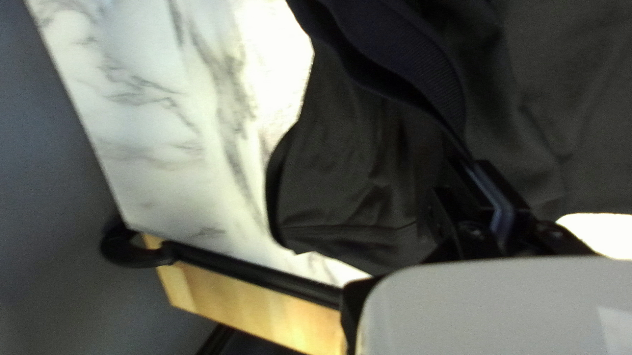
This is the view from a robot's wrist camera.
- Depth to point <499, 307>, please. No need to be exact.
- 0.07m
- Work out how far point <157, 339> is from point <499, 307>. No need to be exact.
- 0.65m
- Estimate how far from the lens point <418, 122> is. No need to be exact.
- 0.21m
